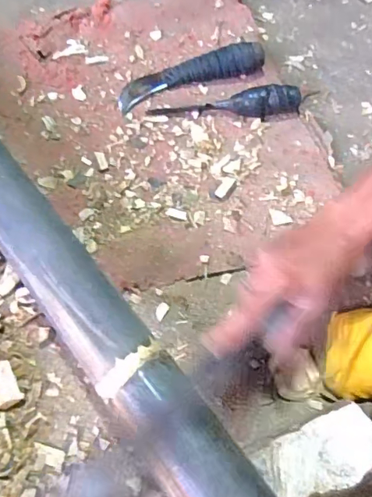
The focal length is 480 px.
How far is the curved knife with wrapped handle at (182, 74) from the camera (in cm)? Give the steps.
Opposite edges: (118, 97), (264, 53)
Physical size across the view ~ 20.9 cm
Size in pixels = sqrt((264 - 118)**2 + (97 - 53)**2) = 152 px
Distance from the camera = focal length * physical size / size in pixels = 480 * 20.9 / 152 = 66.0 cm
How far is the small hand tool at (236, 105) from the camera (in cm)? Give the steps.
Opposite edges: (146, 116), (300, 89)
Physical size across the view ~ 20.7 cm
Size in pixels = sqrt((300 - 146)**2 + (116 - 89)**2) = 156 px
Distance from the camera = focal length * physical size / size in pixels = 480 * 20.7 / 156 = 63.7 cm
